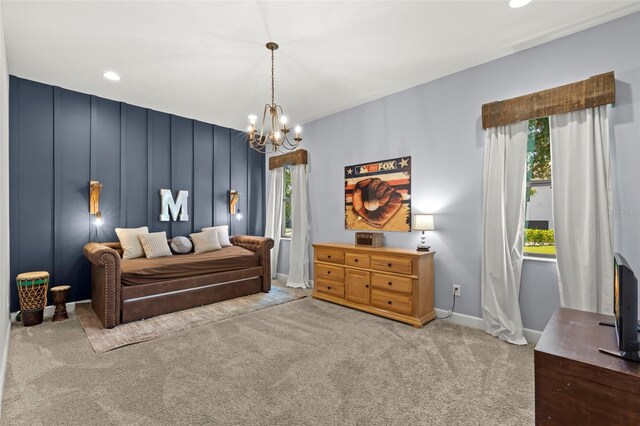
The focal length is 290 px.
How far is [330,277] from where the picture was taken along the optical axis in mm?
4203

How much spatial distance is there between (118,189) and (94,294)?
157 centimetres

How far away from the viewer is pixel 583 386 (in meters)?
1.22

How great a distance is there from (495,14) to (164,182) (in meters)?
4.89

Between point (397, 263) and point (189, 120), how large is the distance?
4274 millimetres

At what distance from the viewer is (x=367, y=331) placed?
3.13 meters

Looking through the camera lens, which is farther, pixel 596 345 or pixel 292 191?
pixel 292 191

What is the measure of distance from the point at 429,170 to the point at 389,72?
4.20ft

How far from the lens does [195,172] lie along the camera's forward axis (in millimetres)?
5273

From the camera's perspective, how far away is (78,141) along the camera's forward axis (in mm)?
4059

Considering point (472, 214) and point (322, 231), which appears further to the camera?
point (322, 231)

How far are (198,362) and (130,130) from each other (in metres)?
3.77

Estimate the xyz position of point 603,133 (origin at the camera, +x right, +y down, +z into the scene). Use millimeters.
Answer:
(2402, -674, 2496)

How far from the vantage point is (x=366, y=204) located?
433 cm

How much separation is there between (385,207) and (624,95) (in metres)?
2.49

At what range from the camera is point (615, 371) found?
1.15 meters

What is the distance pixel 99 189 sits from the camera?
4152 millimetres

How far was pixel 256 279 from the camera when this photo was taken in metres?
4.71

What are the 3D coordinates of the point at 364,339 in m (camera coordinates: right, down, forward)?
(0.44, 1.26, 2.93)

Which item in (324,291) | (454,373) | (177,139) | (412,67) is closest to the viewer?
(454,373)

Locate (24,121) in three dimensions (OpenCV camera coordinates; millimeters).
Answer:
(-3672, -1137, 3660)

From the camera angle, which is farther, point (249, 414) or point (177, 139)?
point (177, 139)

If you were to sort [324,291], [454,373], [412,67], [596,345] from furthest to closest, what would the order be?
[324,291], [412,67], [454,373], [596,345]
